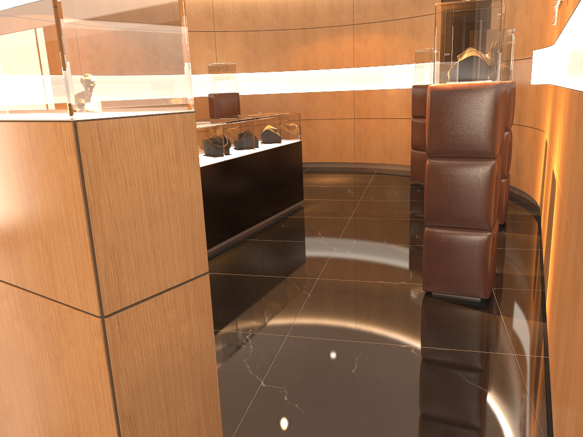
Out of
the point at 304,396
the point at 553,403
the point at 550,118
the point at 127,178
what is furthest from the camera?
the point at 550,118

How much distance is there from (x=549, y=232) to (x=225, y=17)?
7.52 meters

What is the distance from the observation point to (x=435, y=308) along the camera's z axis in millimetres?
3481

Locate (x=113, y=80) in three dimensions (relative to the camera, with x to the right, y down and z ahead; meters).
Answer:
(-0.45, -0.35, 1.29)

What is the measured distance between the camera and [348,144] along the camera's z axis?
9.66m

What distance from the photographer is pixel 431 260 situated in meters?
3.60

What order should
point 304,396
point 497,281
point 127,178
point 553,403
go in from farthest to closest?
point 497,281 > point 304,396 > point 553,403 > point 127,178

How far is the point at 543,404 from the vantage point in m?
2.41

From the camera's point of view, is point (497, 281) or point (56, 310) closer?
point (56, 310)

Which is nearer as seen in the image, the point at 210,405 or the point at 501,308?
the point at 210,405

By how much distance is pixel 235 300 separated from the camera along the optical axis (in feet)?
12.3

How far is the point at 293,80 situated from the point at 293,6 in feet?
4.31

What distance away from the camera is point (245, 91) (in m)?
9.64

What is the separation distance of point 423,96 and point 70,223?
22.5 feet

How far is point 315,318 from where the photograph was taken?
3.40 metres

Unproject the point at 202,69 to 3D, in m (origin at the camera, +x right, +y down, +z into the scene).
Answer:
(-1.63, -2.75, 9.32)

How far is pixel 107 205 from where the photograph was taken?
4.30ft

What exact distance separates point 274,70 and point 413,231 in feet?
17.8

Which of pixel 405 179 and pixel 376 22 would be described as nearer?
pixel 405 179

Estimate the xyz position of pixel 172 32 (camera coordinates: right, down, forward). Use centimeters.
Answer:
(-34, -53, 143)

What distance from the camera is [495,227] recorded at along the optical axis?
11.6ft

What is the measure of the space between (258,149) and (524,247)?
288cm

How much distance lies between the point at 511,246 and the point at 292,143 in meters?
2.91
